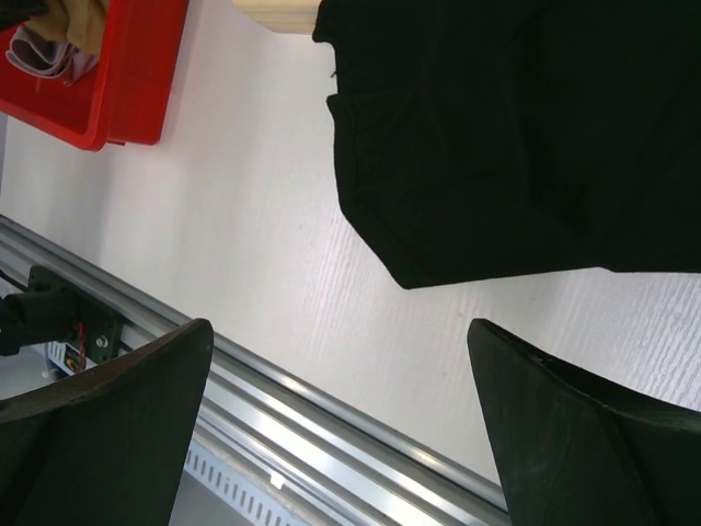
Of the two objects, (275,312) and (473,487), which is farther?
(275,312)

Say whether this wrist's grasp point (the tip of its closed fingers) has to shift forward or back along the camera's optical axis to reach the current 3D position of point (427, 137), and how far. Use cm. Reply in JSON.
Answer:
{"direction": "forward", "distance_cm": 12.6}

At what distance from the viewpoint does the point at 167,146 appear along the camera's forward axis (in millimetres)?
445

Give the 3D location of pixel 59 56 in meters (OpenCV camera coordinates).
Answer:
(-0.320, -0.231, 0.466)

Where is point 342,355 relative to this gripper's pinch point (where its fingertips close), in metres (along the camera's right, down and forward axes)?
(-0.003, 0.052, 0.203)

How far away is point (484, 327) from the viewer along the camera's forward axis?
13.5cm

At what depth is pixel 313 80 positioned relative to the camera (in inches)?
13.87

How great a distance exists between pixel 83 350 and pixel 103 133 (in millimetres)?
280

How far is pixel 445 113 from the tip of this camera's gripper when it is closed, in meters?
0.173

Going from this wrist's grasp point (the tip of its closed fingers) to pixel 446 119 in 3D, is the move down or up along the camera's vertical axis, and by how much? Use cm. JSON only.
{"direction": "up", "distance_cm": 11.1}

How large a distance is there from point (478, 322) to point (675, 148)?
0.490ft

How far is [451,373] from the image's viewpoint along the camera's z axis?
0.307m

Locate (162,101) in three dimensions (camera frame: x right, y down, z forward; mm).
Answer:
(-192, -169, 435)

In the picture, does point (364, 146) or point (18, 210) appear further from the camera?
point (18, 210)

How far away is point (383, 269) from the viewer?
0.329m

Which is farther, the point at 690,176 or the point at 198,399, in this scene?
the point at 690,176

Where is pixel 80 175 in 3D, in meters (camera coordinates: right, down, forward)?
(-0.335, -0.113, 0.528)

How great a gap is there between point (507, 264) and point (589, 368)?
8.1cm

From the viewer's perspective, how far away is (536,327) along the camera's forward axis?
0.277 metres

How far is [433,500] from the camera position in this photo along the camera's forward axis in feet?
1.046

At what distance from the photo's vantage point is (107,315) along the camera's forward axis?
0.490 metres

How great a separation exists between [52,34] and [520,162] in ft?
1.521

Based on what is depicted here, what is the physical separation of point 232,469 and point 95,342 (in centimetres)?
23.5

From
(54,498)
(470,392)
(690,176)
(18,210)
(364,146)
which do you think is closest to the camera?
(54,498)

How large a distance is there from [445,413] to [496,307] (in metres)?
0.087

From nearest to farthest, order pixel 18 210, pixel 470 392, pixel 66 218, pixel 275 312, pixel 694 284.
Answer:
pixel 694 284, pixel 470 392, pixel 275 312, pixel 66 218, pixel 18 210

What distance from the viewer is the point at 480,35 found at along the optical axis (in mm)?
235
